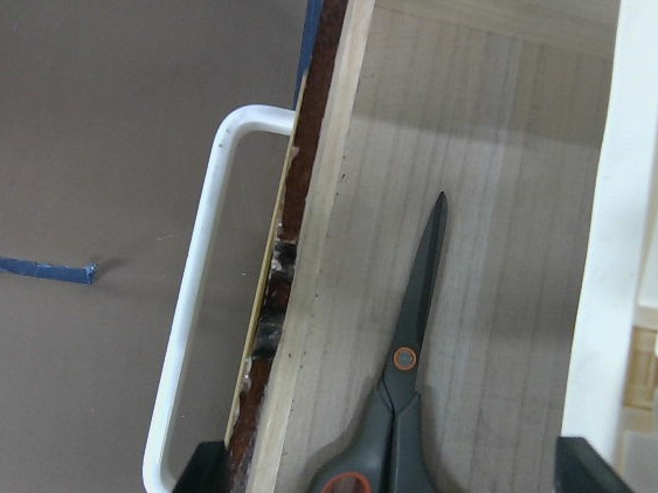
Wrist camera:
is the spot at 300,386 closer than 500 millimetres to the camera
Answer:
yes
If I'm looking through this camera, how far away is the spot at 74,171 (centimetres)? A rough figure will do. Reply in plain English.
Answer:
The spot at 74,171 lies at roughly 39 centimetres from the camera.
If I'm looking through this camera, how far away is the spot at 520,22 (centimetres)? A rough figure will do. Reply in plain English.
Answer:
Relative to the camera, the spot at 520,22 sits at a depth of 27 centimetres.
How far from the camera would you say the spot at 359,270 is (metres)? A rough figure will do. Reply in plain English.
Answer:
Measured from the camera, the spot at 359,270 is 0.27 metres away.
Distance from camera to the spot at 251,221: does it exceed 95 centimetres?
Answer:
no
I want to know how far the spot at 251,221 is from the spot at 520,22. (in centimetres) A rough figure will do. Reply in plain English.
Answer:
From the spot at 251,221 to the spot at 520,22 it is 22 centimetres.
